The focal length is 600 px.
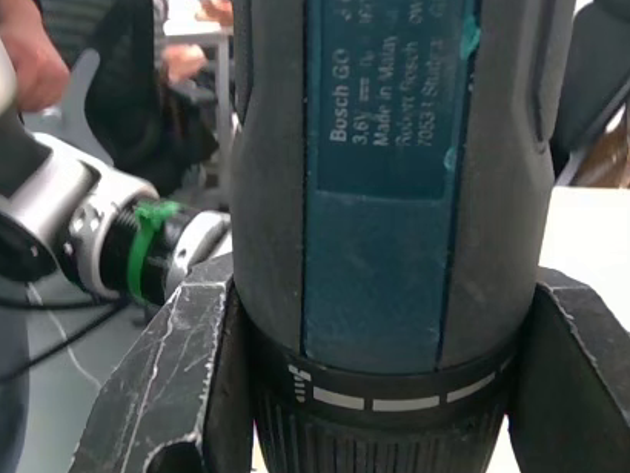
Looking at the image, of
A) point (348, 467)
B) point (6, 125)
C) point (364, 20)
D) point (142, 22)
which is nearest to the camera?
point (364, 20)

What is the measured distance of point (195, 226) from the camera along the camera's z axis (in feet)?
1.060

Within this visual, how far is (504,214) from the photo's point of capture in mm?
63

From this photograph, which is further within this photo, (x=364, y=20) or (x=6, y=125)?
(x=6, y=125)

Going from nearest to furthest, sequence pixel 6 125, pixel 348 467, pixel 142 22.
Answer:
pixel 348 467, pixel 6 125, pixel 142 22

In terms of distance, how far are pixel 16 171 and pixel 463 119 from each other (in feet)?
1.005

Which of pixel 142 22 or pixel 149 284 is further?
pixel 142 22

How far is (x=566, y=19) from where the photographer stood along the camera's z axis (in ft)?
0.193

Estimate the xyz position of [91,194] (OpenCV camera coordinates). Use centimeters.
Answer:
(-12.1, -2.3, 32.8)

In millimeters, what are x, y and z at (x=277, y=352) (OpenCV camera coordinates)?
(-4, 14, 74)

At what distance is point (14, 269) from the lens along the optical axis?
0.327 metres

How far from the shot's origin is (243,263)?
0.073 metres

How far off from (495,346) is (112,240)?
279 mm

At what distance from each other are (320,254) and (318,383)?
0.018 m

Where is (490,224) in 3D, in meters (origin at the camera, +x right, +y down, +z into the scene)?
(0.019, -0.001, 0.063)

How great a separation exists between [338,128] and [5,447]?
894mm

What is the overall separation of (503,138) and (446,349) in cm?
2.5

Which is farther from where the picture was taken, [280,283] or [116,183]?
[116,183]

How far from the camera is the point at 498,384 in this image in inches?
3.07

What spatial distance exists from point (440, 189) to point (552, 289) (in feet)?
0.082

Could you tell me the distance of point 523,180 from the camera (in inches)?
2.46

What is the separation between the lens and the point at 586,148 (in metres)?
1.182

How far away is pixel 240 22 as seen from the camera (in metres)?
0.062
